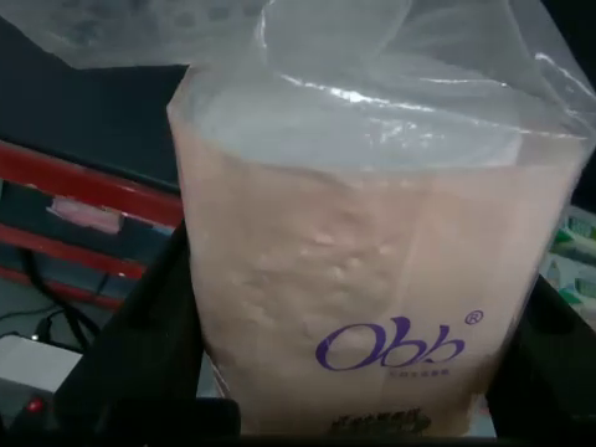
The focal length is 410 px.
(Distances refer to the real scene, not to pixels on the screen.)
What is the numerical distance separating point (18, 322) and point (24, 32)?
987mm

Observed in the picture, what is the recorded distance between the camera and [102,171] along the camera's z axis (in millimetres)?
353

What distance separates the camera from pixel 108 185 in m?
0.354

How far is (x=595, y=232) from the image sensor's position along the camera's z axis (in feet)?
1.258

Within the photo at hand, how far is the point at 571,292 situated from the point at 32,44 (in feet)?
1.741

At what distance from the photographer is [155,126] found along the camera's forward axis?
0.368m

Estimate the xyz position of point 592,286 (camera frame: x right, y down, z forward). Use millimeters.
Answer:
(267, 57, 365)

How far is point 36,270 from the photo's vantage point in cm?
106.3

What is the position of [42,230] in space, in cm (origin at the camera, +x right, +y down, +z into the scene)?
(-45.6, 1.3, 72.8)

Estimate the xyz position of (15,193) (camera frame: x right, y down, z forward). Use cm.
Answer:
(-50.9, -5.5, 73.4)

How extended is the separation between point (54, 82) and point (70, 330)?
0.945 m

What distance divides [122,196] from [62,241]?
1.512ft

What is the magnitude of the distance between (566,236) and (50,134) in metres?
0.472

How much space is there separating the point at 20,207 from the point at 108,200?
1.617 feet

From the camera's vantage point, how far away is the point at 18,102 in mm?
351

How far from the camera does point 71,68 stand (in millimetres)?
368

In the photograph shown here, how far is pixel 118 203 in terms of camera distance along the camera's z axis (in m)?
0.365

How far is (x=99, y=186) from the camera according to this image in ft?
1.166
